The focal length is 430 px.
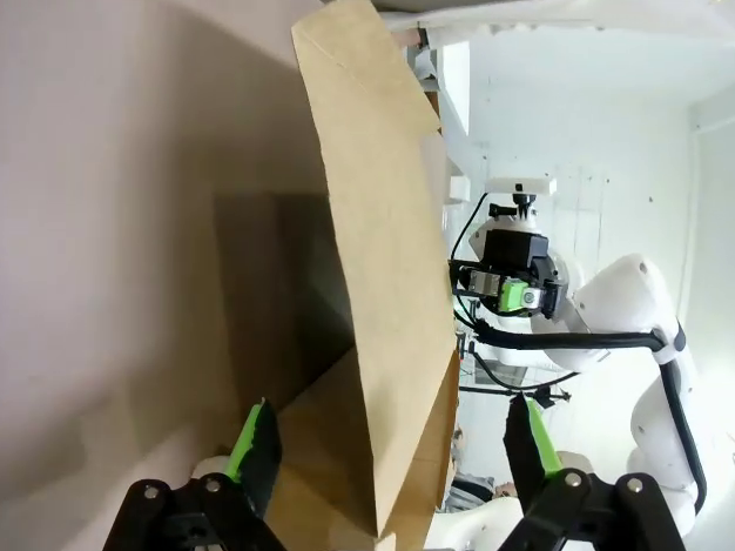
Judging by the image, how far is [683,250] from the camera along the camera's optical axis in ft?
8.603

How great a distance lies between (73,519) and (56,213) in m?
0.101

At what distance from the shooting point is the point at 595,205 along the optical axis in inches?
110.86

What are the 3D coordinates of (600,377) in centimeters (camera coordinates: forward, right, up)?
(303.2, 189.5, -82.4)

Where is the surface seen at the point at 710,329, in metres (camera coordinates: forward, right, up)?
(2.243, 2.379, -0.364)

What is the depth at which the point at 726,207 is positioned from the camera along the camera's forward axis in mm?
2066

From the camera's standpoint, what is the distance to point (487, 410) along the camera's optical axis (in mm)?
3332

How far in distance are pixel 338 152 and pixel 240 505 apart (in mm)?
107

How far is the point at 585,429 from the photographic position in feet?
10.384

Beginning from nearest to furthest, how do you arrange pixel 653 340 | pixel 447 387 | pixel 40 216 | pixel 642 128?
pixel 40 216 < pixel 447 387 < pixel 653 340 < pixel 642 128

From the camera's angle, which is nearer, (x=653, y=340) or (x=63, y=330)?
(x=63, y=330)

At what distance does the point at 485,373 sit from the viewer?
7.870 ft

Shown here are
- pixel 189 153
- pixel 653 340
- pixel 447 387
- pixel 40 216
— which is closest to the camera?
pixel 40 216

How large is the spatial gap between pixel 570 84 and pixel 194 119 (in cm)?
319.4

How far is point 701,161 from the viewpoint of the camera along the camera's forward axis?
7.748ft

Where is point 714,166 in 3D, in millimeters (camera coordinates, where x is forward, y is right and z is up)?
(2181, 2414, 770)

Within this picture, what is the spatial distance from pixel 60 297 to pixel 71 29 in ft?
0.274

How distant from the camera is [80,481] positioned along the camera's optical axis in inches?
4.23

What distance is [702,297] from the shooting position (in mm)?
2413

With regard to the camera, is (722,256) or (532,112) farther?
(532,112)

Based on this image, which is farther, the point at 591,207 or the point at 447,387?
the point at 591,207

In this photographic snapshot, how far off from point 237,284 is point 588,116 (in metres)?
3.211

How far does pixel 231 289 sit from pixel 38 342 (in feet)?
0.342
